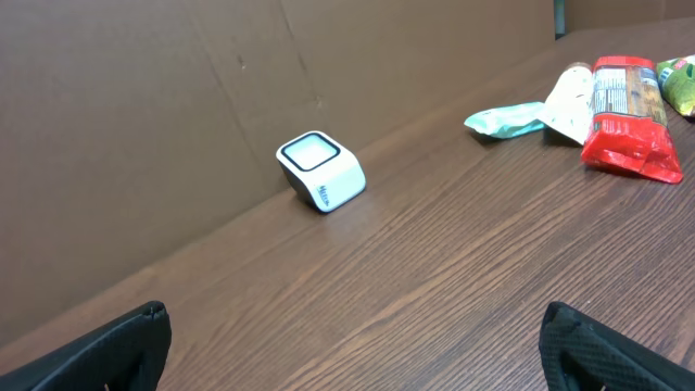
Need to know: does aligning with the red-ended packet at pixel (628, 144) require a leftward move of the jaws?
no
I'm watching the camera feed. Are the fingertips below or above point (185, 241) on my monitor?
below
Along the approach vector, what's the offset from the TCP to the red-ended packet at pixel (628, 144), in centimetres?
about 27.9 centimetres
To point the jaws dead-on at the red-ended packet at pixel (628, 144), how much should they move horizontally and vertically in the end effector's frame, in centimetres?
29.0 centimetres to the right, 3.9 centimetres down
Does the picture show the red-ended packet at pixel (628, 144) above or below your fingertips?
above
